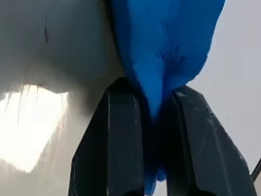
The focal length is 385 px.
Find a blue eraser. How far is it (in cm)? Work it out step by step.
Pixel: (168, 6)
Edge pixels: (115, 37), (211, 37)
Size in the image = 211 - 115 = 96 px
Actual size: about 2.9 cm
Depth = focal length * actual size / size in the image = 385 * 2.9 / 96 = 11.6 cm
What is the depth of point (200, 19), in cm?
11.4
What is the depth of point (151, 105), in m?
0.113
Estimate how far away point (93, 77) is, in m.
0.134
